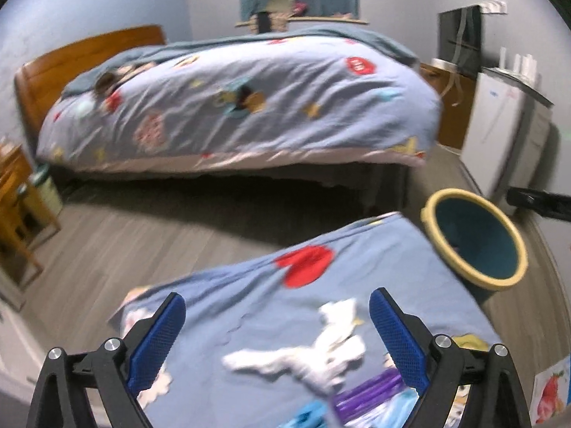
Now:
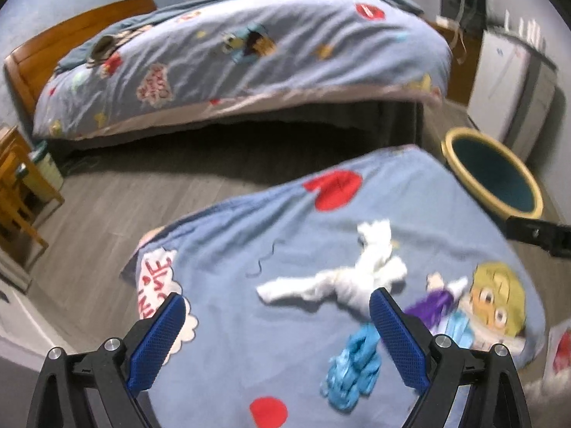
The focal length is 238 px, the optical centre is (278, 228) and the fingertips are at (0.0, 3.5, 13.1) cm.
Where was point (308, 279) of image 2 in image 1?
[270, 354]
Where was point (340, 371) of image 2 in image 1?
out of view
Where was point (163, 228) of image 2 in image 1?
[146, 289]
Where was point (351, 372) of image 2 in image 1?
out of view
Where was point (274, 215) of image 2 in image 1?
[244, 290]
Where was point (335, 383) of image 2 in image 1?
out of view
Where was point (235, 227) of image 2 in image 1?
[208, 299]
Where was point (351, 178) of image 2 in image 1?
[322, 253]
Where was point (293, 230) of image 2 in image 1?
[260, 306]
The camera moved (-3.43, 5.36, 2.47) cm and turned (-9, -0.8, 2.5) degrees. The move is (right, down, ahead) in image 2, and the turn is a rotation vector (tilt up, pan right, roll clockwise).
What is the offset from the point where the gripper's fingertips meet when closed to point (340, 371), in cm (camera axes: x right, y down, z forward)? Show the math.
In image 1: out of view, so can't triangulate
Estimated depth ≈ 17.2 cm
Right of the camera ≈ 5.3 cm
Down from the camera ≈ 12.3 cm
From the fingertips = (right, down, depth) − fingertips = (5.3, 12.3, 17.2) − (0.0, 3.5, 13.1) = (5.3, 8.8, 4.1) cm
If I closed now, would that point be between the fingertips? no
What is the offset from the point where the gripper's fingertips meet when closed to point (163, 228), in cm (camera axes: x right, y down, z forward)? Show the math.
In image 1: (146, 289)
Lens distortion: too large to triangulate
Estimated depth ≈ 30.6 cm
Right of the camera ≈ -16.3 cm
Down from the camera ≈ 0.0 cm
From the fingertips = (right, down, depth) − fingertips = (-16.3, 0.0, 30.6) − (0.0, 3.5, 13.1) = (-16.3, -3.5, 17.5) cm
If I closed now, would that point be between the fingertips? no
